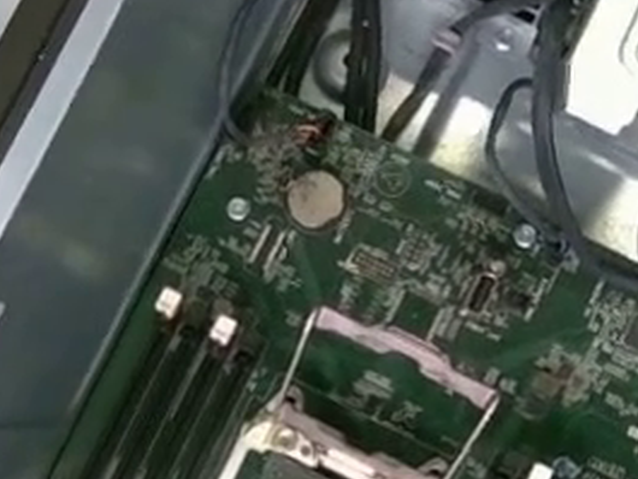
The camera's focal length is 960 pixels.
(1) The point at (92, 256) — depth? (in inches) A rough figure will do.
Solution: Depth: 11 in.
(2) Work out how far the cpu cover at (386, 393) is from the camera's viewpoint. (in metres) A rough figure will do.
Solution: Depth: 0.33 m.
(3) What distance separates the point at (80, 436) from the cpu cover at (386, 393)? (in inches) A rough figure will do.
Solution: The distance is about 4 in.
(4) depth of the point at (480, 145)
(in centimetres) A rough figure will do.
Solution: Roughly 35 cm.
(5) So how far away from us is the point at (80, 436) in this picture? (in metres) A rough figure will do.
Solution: That's 0.33 m.
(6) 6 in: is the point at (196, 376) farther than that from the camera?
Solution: Yes
